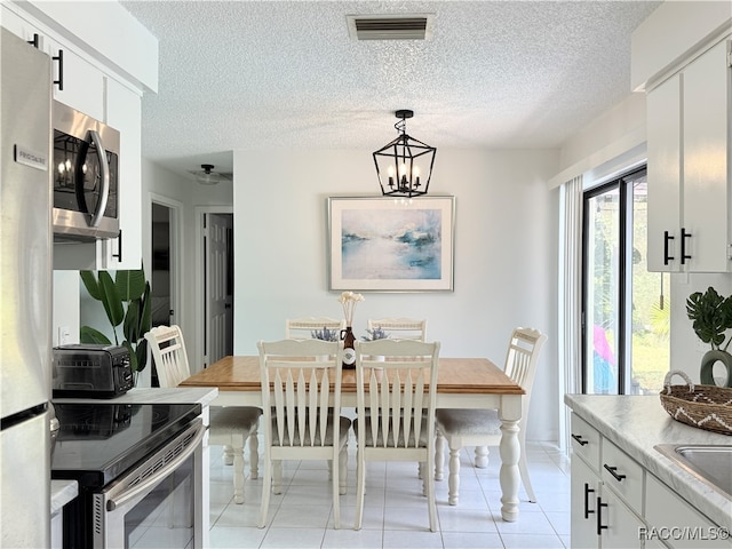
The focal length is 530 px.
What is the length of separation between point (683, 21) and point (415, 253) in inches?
113

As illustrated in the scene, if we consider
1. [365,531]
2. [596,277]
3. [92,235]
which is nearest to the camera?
[92,235]

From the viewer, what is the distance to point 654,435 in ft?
5.28

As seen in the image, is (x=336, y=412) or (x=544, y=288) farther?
(x=544, y=288)

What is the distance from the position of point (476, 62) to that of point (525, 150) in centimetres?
216

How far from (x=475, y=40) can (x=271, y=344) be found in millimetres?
1775

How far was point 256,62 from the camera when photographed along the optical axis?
8.61 feet

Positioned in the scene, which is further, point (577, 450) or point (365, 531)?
point (365, 531)

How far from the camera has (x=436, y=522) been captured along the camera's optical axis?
9.64 ft

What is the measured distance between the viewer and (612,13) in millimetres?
2113

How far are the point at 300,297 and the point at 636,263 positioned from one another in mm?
2673

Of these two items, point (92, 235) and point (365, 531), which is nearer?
point (92, 235)

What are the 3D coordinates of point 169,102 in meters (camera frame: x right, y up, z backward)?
(-1.23, 1.08, -3.29)

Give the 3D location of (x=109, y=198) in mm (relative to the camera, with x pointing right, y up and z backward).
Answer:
(-894, 265, -1828)

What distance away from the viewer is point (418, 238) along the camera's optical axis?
4562 millimetres

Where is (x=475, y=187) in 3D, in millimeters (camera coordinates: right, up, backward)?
(958, 767, -4605)

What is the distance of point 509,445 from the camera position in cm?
296

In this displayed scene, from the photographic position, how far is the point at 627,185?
138 inches

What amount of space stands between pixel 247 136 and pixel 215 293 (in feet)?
8.62

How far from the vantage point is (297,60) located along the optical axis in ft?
8.52

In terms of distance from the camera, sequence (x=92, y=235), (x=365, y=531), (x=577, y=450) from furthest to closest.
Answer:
(x=365, y=531) → (x=577, y=450) → (x=92, y=235)

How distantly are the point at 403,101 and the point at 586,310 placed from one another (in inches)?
86.9

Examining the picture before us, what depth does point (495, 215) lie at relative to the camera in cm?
460
